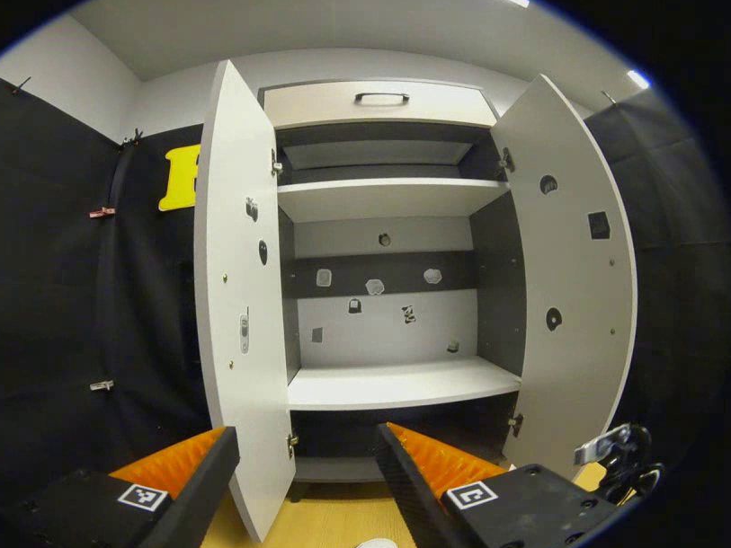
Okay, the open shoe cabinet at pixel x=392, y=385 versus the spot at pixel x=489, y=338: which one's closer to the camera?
open shoe cabinet at pixel x=392, y=385
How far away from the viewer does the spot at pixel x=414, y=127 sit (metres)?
0.544
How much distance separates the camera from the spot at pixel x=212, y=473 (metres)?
0.083
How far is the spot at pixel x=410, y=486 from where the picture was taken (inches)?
3.2
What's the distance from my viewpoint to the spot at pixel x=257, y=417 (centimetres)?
30.6
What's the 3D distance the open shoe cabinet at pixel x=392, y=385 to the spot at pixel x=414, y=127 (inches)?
24.4
